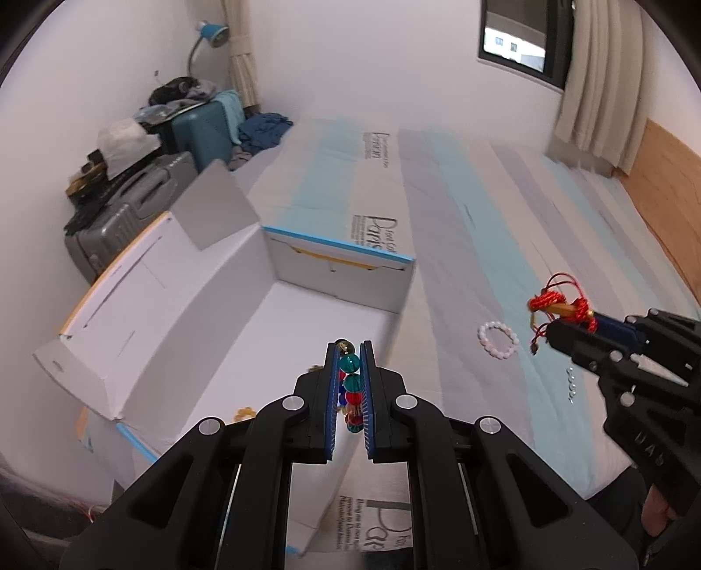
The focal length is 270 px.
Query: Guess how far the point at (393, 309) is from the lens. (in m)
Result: 0.412 m
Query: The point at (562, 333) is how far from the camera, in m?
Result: 0.111 m
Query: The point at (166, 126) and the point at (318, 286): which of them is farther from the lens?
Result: The point at (166, 126)
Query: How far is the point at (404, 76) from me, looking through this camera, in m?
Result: 0.864 m
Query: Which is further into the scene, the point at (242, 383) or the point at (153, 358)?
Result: The point at (242, 383)
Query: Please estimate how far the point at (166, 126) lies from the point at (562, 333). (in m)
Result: 1.031 m
